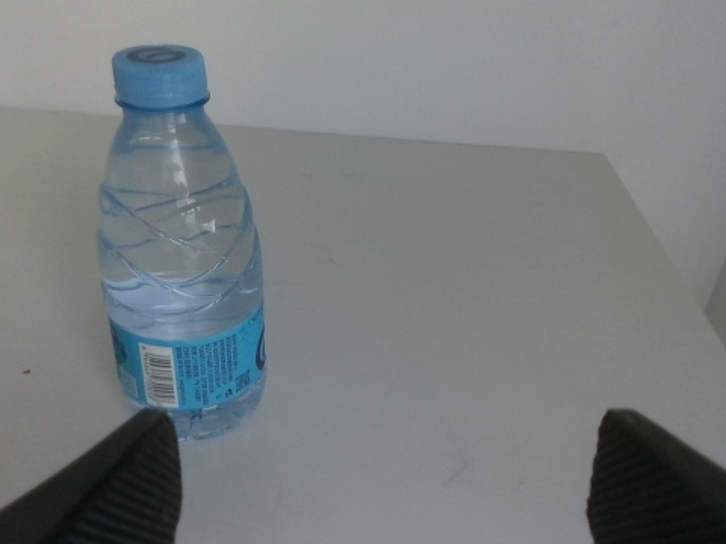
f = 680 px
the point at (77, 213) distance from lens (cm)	46.6
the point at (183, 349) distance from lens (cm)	27.1
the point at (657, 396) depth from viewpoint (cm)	34.6
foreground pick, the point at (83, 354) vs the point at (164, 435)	point at (164, 435)
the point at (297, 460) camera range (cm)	29.3
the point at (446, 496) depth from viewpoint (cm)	28.2
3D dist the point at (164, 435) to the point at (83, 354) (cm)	25.7
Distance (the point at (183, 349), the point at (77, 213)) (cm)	24.2
